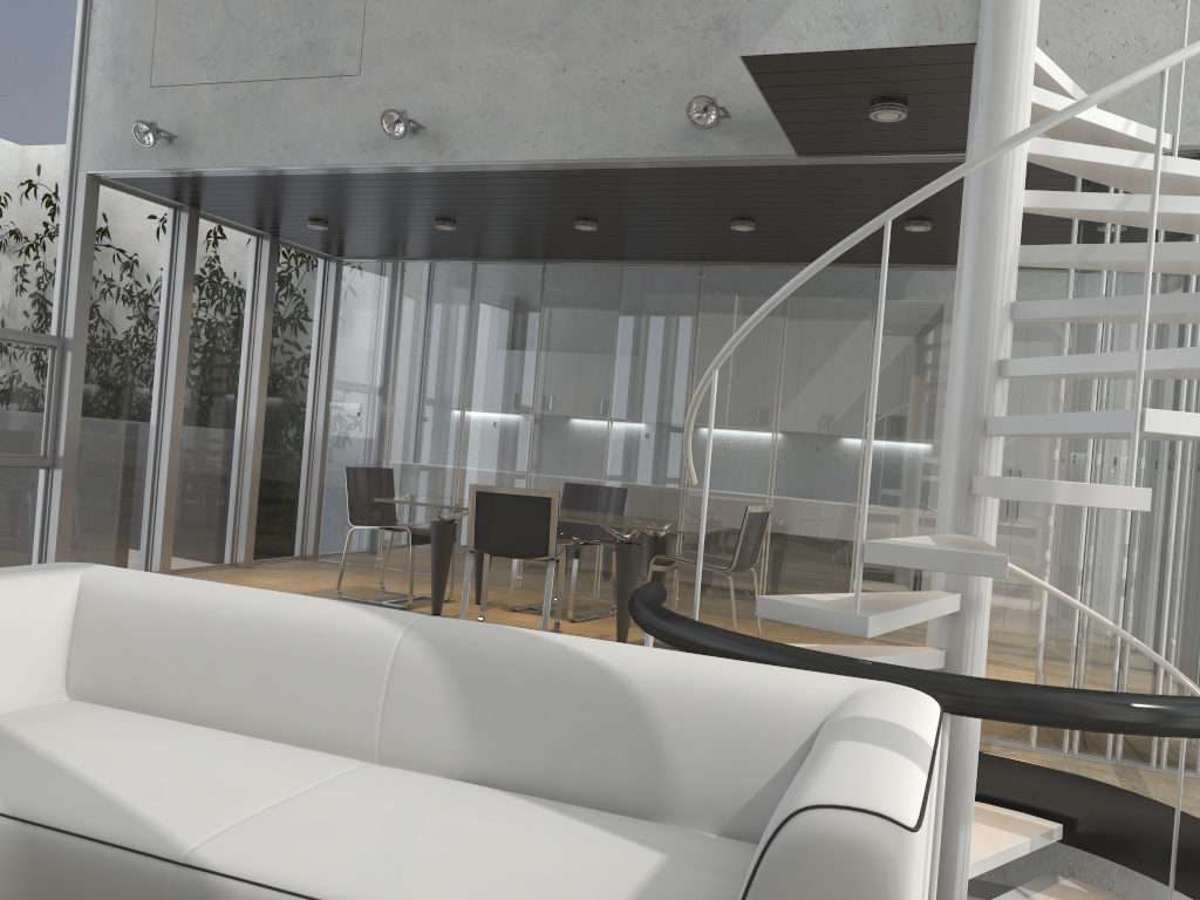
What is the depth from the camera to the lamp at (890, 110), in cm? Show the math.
Edge pixels: (869, 111), (907, 111)
Physical size parallel to the image plane ~ 15.8 cm
Size in the image = 907 - 869 = 38 px
Focal length ~ 1040 px
Depth = focal length * physical size / size in the image = 1040 * 15.8 / 38 = 432.4 cm
